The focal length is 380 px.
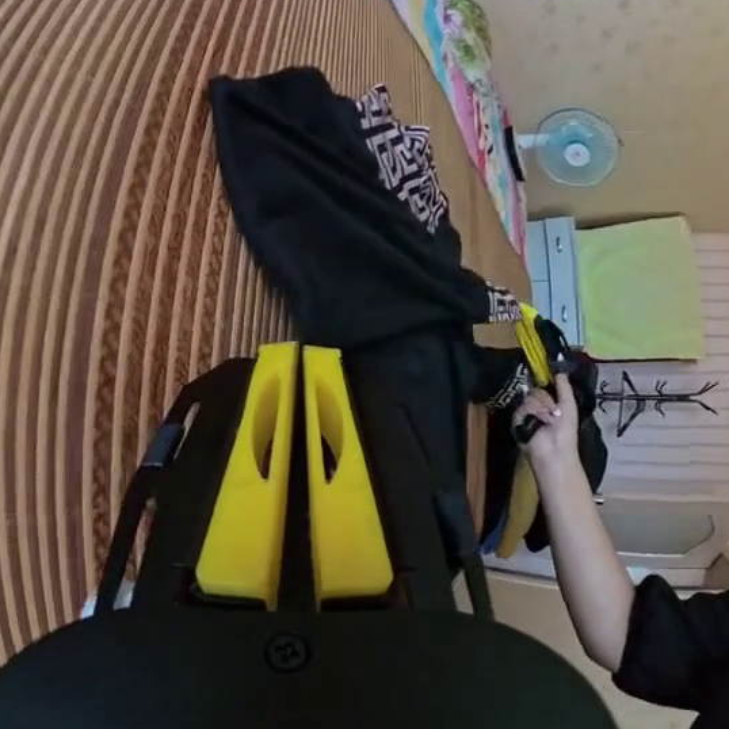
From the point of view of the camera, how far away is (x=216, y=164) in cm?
18.1

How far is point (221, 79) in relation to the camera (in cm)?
17.1

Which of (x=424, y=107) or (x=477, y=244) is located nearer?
(x=424, y=107)

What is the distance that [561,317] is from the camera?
7.706ft

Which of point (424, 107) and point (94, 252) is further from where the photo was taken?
point (424, 107)

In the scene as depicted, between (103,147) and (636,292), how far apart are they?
9.727 feet

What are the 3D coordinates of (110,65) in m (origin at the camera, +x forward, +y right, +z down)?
(0.116, -0.111, -0.140)

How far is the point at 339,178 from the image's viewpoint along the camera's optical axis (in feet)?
0.797

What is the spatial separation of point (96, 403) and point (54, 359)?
0.083 ft

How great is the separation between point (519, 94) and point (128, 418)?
6.360 ft

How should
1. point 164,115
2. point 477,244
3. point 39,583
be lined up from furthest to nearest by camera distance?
point 477,244 → point 164,115 → point 39,583

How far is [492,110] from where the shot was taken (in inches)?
45.86

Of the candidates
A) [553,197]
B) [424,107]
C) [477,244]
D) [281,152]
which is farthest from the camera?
[553,197]

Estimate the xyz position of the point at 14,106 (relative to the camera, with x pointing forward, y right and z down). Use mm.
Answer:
(84, -130, -101)

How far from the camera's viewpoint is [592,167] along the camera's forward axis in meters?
1.385

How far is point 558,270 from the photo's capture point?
2.376 meters

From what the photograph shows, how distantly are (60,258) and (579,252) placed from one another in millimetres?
2966

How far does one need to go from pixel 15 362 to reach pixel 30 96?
4.25 inches

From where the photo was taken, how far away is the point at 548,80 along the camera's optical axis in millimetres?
1291

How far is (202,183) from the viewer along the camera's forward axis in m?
0.173

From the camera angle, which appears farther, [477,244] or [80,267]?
[477,244]

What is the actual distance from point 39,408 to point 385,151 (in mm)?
326

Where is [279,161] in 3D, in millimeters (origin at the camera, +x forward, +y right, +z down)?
(207, -48, -122)
